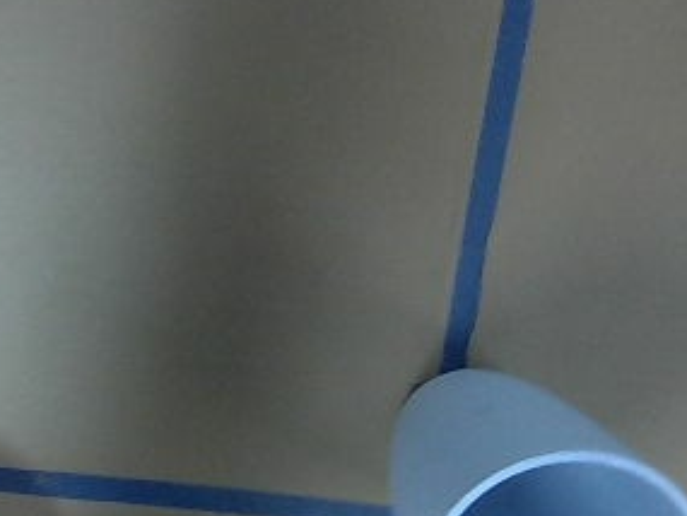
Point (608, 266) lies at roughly 41 cm from the camera.
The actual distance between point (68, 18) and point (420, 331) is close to 16 cm.
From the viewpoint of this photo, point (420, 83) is 38 cm away.
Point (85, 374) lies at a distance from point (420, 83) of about 16 cm.
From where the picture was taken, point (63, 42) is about 36 cm away.
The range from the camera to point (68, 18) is 36 cm.
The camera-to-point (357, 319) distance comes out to 40 cm.
